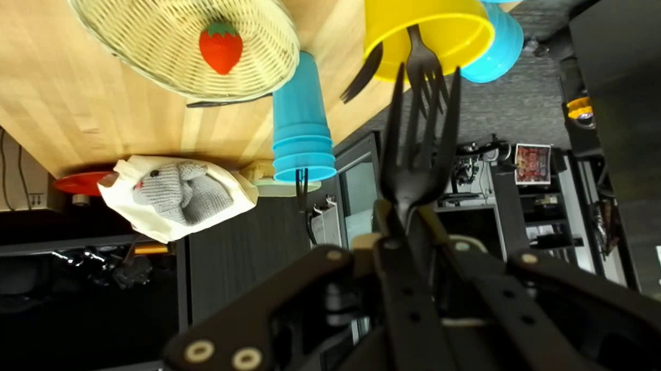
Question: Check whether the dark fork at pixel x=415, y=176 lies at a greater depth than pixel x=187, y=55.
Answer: No.

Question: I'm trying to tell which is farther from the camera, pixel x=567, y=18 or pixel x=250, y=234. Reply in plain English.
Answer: My answer is pixel x=567, y=18.

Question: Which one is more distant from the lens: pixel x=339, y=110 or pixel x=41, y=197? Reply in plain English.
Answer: Pixel x=41, y=197, it's more distant.

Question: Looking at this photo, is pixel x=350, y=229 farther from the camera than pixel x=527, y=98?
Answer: Yes.

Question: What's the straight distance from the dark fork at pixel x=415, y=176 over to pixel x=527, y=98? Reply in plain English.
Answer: Around 3.55 m, point to point.

